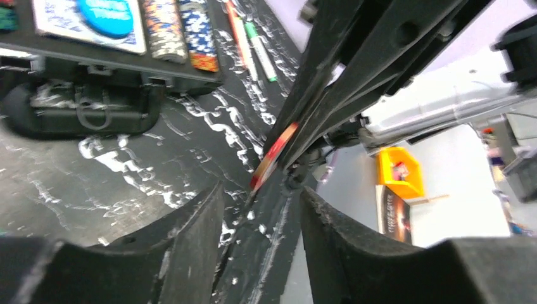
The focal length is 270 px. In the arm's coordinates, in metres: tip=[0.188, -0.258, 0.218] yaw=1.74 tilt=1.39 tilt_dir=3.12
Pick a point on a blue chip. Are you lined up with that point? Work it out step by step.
Blue chip: pixel (107, 14)
Spot straight below the gripper: (116, 230)
Offset right in the picture ≈ -0.077 m
Offset up in the picture ≈ 0.179 m
Picture right, in the arm's axes = (cos(yaw), sin(yaw)) = (cos(1.74), sin(1.74)) = (-0.168, 0.986)
Picture up, in the arm's axes = (-sin(yaw), cos(yaw)) = (-0.986, -0.168)
Move = offset right * picture right + offset up * picture up = -0.077 * (-0.168, 0.986) + 0.179 * (-0.986, -0.168) = (-0.164, -0.106) m
New position = tip + move = (0.188, -0.258) + (-0.164, -0.106) = (0.024, -0.364) m
Distance to move = sqrt((-0.164)^2 + (-0.106)^2) = 0.195 m
Lined up (within 0.02 m)? 0.195 >= 0.02, so no
